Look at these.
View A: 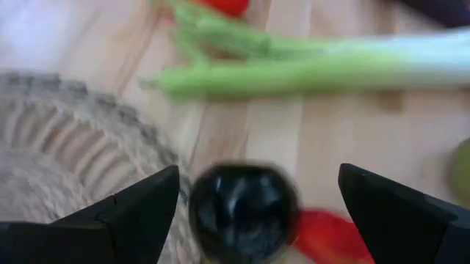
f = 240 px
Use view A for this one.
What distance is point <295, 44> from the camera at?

0.194 m

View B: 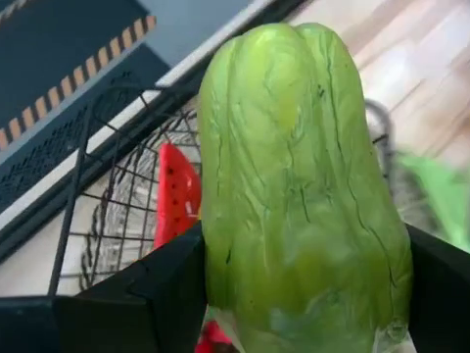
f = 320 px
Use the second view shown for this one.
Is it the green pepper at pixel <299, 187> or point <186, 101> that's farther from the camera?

point <186, 101>

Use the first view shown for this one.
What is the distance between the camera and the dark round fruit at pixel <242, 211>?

0.112 m

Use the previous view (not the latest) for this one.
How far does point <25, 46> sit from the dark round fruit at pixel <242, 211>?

0.275 m

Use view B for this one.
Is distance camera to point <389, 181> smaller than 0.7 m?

yep

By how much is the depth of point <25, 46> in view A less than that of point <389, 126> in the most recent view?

0.125 m

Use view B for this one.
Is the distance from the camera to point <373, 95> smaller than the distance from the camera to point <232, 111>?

nope

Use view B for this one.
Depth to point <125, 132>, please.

0.372 m

